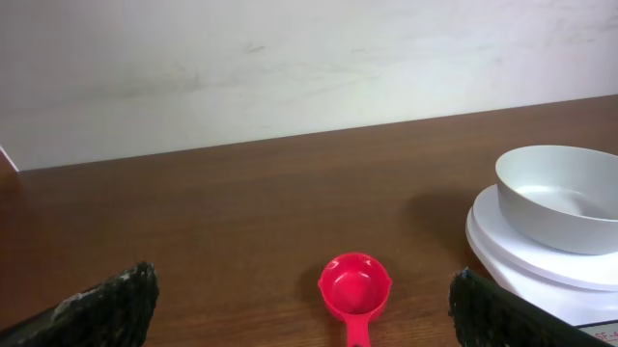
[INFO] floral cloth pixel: not found
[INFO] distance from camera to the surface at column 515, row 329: 3 in
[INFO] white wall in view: true
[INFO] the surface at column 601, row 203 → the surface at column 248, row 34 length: 21 in
